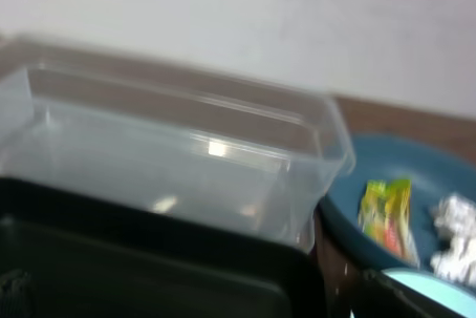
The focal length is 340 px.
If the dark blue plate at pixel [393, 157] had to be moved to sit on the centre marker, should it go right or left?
left
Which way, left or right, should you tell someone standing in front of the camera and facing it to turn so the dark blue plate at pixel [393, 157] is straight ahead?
left
